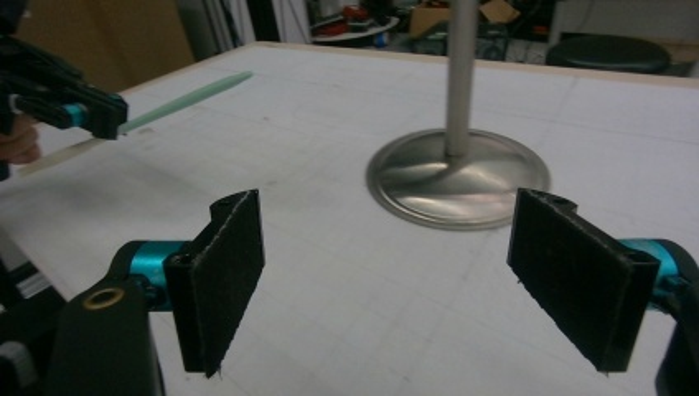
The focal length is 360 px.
- What depth would a depth sensor at the camera report for the spot at pixel (597, 221)? Answer in centimetres. Leave out the unit.
= 23.8
- Is the spot at pixel (589, 136) further back in the scene than the spot at pixel (338, 256)?
= Yes.
- Relative to the camera, is the spot at pixel (432, 230) nearer than the spot at pixel (172, 144)?
= Yes.
- Please tell me the depth of the spot at pixel (582, 150) as seen from the camera. Answer in centimetres. Leave out the unit.
= 30.4
